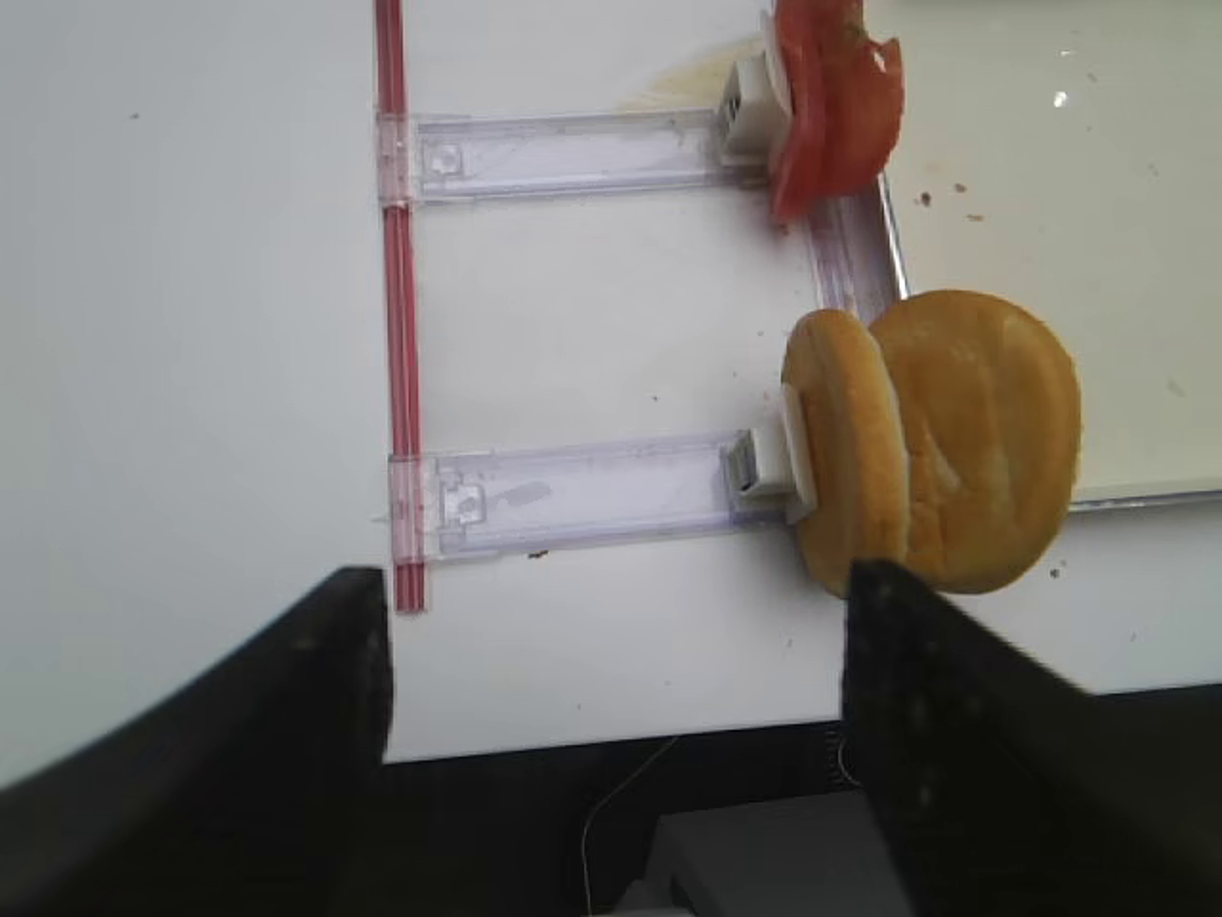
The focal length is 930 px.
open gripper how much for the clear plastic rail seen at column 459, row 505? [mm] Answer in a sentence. The physical width of the clear plastic rail seen at column 459, row 505 comes out to 35 millimetres.
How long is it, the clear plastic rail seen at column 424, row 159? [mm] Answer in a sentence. In the real world, the longest dimension of the clear plastic rail seen at column 424, row 159 is about 133 millimetres.
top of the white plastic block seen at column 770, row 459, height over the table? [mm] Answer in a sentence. Measured up from the table, the highest point of the white plastic block seen at column 770, row 459 is at 55 millimetres.
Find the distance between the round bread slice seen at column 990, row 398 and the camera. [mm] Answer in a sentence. In this image, the depth of the round bread slice seen at column 990, row 398 is roughly 270 millimetres.
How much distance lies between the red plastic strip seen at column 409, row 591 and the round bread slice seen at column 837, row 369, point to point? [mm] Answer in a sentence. The estimated distance from the round bread slice seen at column 837, row 369 to the red plastic strip seen at column 409, row 591 is 165 millimetres.
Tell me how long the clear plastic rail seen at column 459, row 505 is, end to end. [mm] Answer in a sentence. The longest side of the clear plastic rail seen at column 459, row 505 is approximately 122 millimetres.
